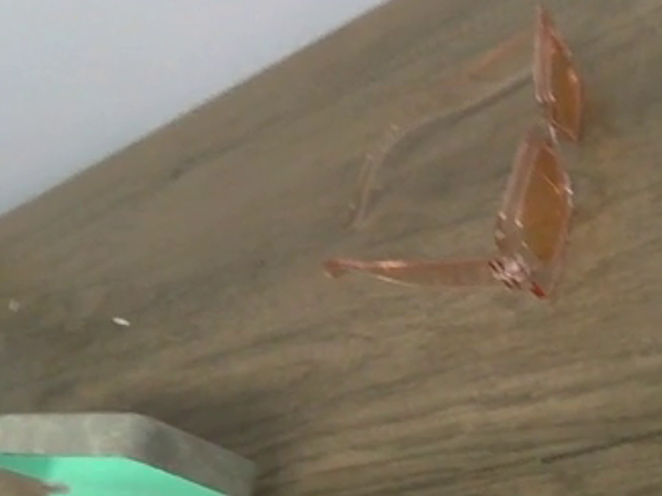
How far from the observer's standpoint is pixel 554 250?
31.7 centimetres

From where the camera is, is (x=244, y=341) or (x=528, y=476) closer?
(x=528, y=476)

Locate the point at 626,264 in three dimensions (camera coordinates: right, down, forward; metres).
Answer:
(0.114, 0.006, 0.297)

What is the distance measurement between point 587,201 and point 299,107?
0.287 metres

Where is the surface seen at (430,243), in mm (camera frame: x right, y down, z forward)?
(48, -2, 385)

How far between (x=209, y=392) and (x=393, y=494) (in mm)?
151

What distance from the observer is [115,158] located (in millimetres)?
758

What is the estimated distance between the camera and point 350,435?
1.110ft

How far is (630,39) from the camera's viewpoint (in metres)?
0.381

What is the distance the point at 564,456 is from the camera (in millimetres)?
264

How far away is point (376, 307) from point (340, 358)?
0.098ft

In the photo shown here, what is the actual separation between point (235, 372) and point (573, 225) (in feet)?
0.630

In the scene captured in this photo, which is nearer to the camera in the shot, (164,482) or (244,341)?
(164,482)

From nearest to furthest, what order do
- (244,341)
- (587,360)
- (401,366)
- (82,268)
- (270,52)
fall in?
(587,360) < (401,366) < (244,341) < (82,268) < (270,52)

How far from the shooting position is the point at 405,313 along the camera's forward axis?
36.4 cm

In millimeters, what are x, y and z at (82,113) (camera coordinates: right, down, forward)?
(-227, -124, 773)

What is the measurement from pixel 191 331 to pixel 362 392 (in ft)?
0.520

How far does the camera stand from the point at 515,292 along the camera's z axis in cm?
32.7

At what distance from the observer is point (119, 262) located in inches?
23.78

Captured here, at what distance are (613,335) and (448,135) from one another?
0.595ft

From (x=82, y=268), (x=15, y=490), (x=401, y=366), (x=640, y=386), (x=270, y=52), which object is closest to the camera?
(x=640, y=386)

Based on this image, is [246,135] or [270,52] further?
[270,52]

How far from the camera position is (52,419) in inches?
13.06
